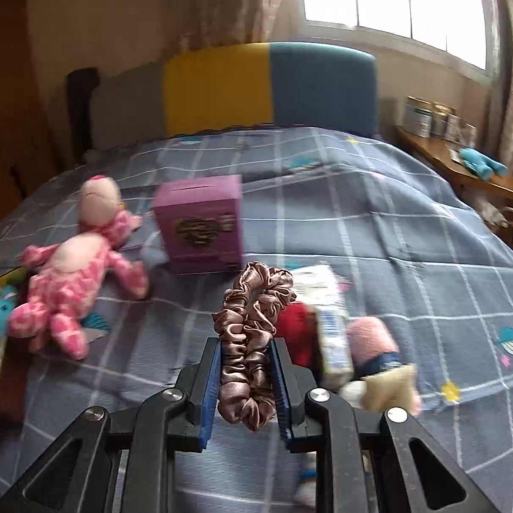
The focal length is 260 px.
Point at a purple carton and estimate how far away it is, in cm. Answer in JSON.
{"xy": [197, 212], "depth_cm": 28.1}
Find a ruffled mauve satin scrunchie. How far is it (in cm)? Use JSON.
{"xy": [240, 391], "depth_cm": 10.0}
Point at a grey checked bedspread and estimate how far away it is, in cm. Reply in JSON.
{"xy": [462, 307], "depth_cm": 27.4}
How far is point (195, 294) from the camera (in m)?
0.33
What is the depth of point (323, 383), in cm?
21.1
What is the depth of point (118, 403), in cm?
22.8
